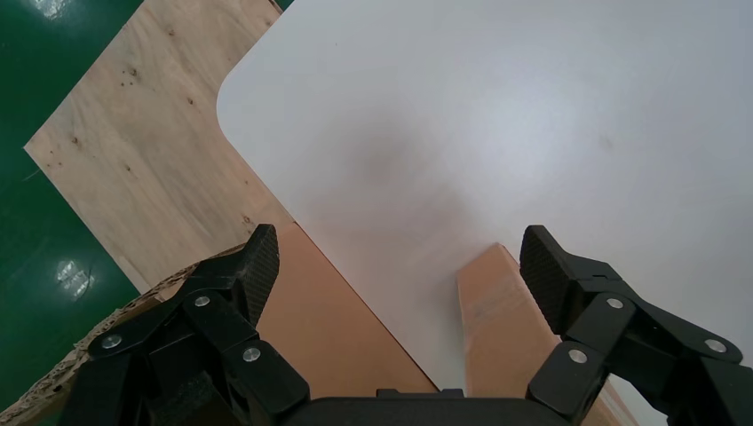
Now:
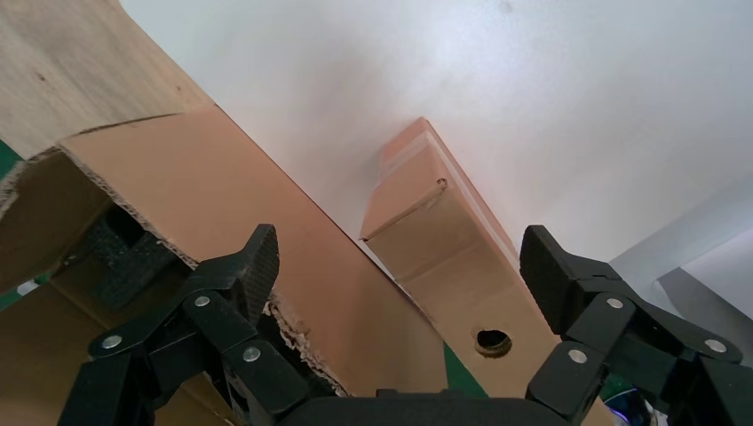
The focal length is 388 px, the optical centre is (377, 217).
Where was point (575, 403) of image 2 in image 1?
on the gripper
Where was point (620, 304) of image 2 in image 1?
on the gripper
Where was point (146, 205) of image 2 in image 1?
hidden
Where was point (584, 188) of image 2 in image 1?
hidden
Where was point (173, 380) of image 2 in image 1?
on the gripper
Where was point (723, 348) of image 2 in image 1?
on the gripper
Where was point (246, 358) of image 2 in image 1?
on the gripper
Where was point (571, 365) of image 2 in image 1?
on the gripper
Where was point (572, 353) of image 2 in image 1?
on the gripper
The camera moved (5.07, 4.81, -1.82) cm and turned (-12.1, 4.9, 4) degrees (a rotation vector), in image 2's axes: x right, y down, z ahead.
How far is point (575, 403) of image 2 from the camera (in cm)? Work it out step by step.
Match in image 1: it moves with the camera, so can't triangulate
Depth by eye ~ 7.2 cm
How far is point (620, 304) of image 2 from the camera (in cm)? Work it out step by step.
Match in image 1: it moves with the camera, so can't triangulate
Depth by eye ~ 10.3 cm
